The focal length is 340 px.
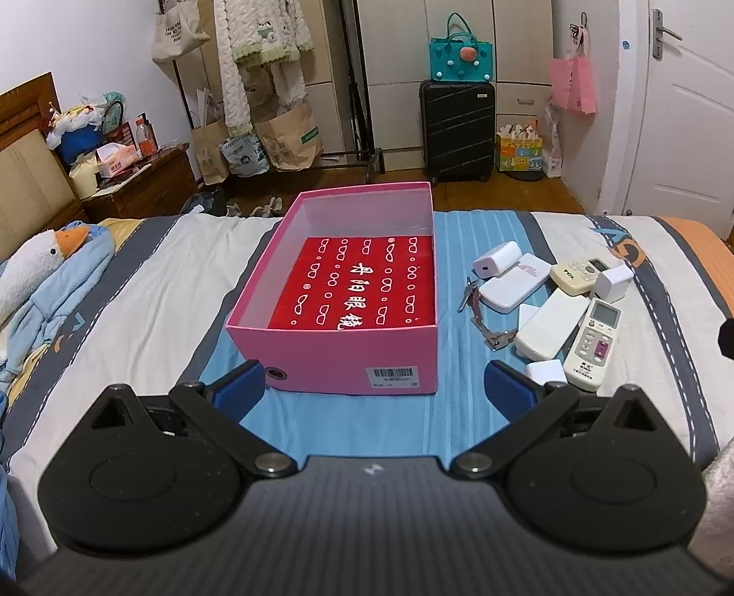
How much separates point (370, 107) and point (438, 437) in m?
1.725

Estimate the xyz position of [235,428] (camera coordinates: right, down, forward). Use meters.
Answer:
(-0.032, 0.033, 0.072)

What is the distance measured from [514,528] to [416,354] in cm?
27.7

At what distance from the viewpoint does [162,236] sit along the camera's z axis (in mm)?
750

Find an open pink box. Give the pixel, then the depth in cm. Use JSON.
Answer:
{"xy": [339, 353], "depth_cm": 32.7}

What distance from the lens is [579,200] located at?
1.507 m

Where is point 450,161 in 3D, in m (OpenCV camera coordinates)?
(0.414, -0.649, 1.661)

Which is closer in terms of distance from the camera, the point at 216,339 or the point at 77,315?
the point at 216,339

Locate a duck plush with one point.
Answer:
(41, 266)

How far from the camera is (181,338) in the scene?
479 mm

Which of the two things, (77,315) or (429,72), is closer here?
(77,315)

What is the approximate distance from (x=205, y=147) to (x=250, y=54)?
2.137 feet

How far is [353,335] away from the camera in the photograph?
0.305m

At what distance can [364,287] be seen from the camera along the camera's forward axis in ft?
1.555

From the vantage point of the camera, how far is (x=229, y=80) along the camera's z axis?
114.6 centimetres

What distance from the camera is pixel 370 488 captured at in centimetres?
5.3

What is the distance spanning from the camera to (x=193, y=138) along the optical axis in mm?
1607

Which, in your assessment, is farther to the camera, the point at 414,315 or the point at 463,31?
the point at 463,31

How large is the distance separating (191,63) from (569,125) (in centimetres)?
213.0
